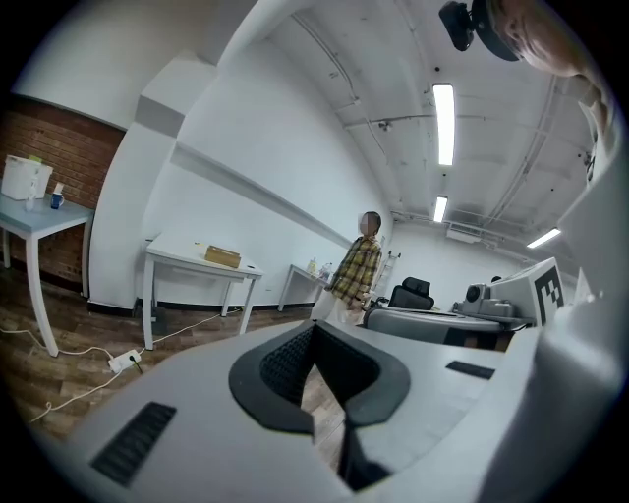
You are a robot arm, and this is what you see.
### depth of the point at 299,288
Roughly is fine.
235 cm

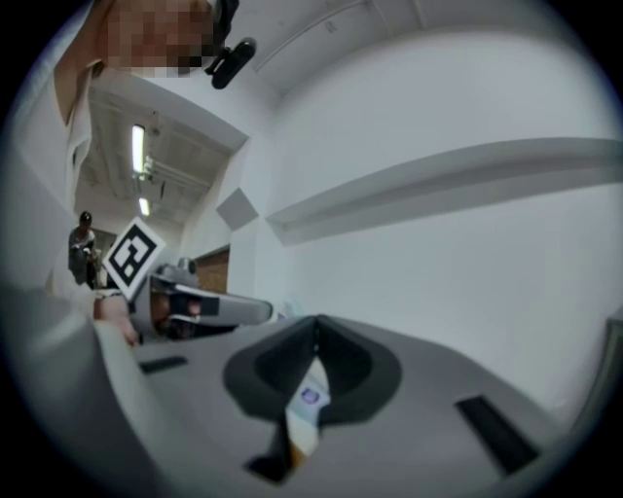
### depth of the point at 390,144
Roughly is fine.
44 cm

